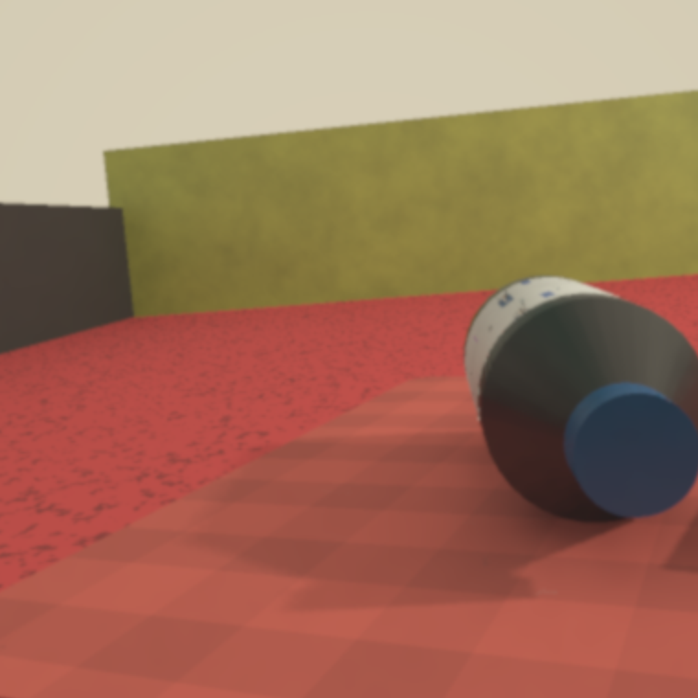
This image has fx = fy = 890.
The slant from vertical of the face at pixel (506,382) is 21 deg.
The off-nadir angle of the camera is 83 deg.
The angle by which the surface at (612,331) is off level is 33 deg.
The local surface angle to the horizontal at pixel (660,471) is 90 deg.
